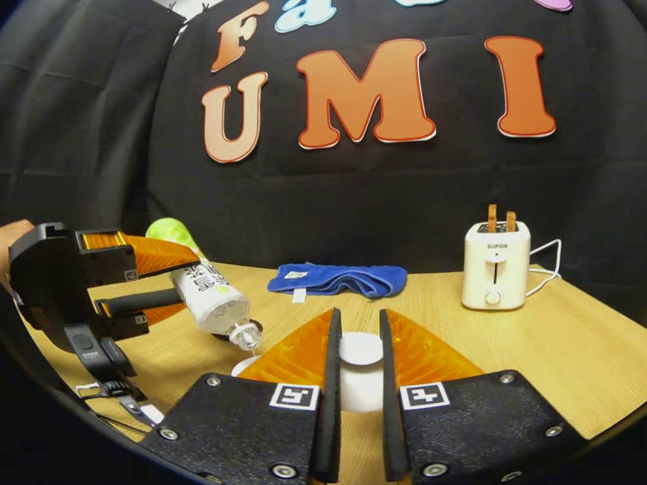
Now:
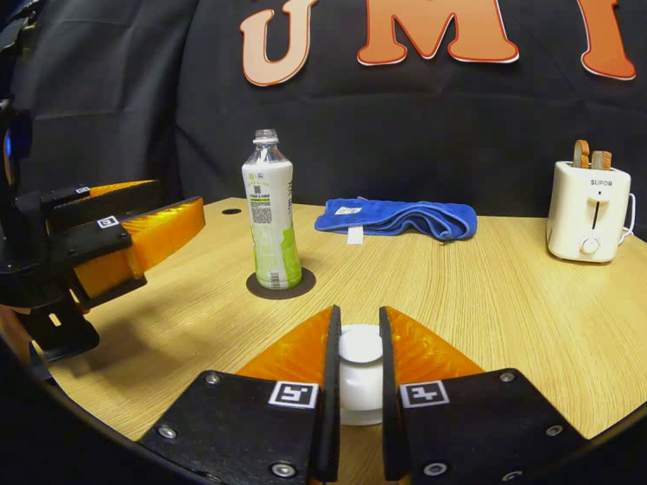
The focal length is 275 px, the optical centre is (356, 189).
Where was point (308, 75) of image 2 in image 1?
[260, 155]
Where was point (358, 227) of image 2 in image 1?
[302, 289]
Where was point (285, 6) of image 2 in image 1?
[240, 84]
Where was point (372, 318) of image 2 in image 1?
hidden
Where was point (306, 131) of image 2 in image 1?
[259, 205]
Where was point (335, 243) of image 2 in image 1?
[282, 302]
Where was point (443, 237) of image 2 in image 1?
[371, 295]
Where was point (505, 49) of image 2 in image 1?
[424, 127]
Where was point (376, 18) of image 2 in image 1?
[314, 102]
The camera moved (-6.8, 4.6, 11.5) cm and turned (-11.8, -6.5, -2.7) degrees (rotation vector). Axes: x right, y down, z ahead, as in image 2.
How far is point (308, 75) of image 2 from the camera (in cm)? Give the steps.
Same point in image 1: (260, 155)
Lens distortion: too large to triangulate
Estimated depth ≈ 64.8 cm
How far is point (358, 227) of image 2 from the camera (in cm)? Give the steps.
Same point in image 1: (302, 289)
Lens distortion: too large to triangulate
Estimated depth ≈ 55.0 cm
